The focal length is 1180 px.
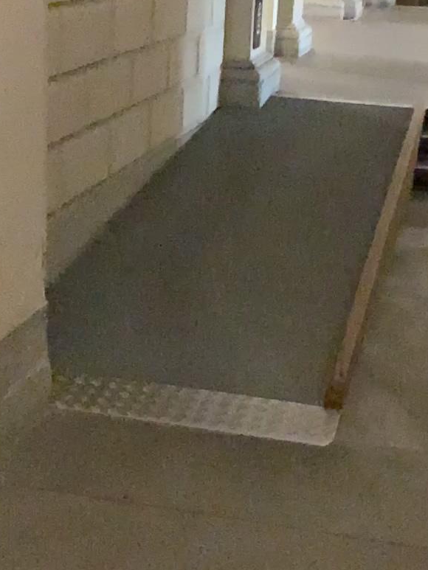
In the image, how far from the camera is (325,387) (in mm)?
4004

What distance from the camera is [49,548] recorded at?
302cm

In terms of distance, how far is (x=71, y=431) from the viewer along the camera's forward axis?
3.70 m

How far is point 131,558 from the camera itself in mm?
2994

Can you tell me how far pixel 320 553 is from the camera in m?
3.05

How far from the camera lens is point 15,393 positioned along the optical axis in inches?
147

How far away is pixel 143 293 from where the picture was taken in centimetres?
465

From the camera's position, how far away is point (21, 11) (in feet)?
10.5
